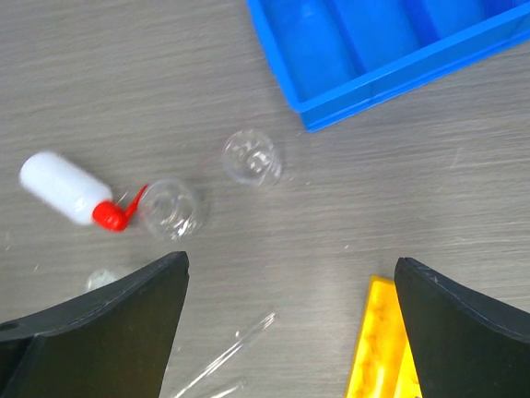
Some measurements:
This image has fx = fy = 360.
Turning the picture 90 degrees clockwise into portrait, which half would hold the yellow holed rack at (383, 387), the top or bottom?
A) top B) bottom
B
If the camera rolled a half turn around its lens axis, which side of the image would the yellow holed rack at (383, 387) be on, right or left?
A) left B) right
A
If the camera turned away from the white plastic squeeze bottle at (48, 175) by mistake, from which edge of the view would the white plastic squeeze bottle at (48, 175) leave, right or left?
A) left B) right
A
